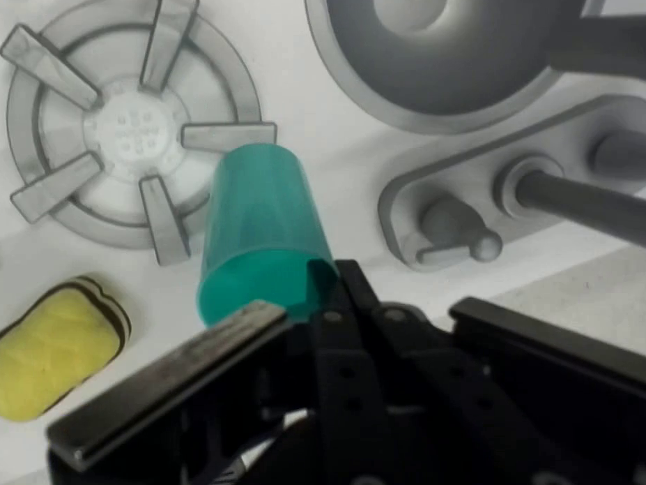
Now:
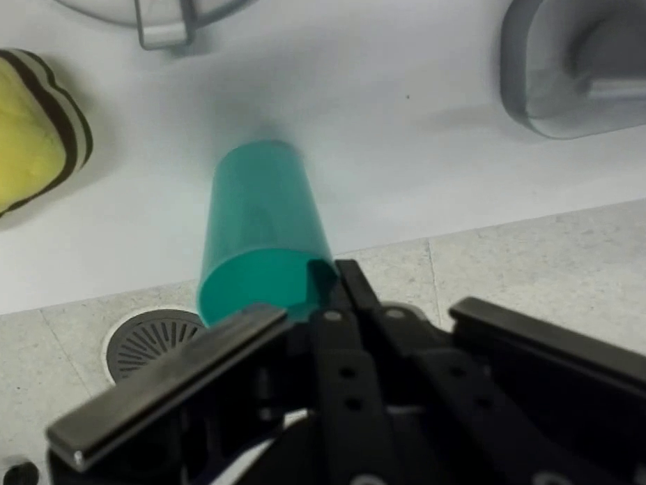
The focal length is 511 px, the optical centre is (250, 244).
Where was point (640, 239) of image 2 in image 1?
[562, 289]
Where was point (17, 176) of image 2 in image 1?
[91, 361]
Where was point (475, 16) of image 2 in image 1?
[361, 206]
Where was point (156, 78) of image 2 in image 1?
[166, 273]
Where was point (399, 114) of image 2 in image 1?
hidden
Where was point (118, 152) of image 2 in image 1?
[144, 325]
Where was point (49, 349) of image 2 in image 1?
out of view
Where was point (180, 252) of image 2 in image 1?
hidden
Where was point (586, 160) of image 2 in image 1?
[455, 276]
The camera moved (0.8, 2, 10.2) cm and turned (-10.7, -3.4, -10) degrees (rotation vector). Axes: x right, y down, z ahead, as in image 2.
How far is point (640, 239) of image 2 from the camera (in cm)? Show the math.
In image 1: (562, 289)
Lens distortion: small
Without the rotation = (562, 289) rotated by (10.7, 3.4, 10) degrees = (597, 252)
Shift in x = 597 - 640 = -43 px
Pixels from centre = 597 - 250 = 347 px
Depth = (focal length * move right - pixels from centre * move ahead) / shift = (511 * 0.8 - 347 * 10.2) / (-43) = (408.8 - 3539.4) / (-43) = -3130.6 / (-43) = 72.8 cm
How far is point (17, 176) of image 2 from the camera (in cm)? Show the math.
In image 1: (91, 361)
Lens distortion: small
Without the rotation = (91, 361) rotated by (10.7, 3.4, 10) degrees = (117, 237)
Shift in x = 117 - 17 = 100 px
Pixels from centre = 117 - 250 = -133 px
Depth = (focal length * move right - pixels from centre * move ahead) / shift = (511 * 0.8 - (-133) * 10.2) / 100 = (408.8 - (-1356.6)) / 100 = 1765.4 / 100 = 17.7 cm
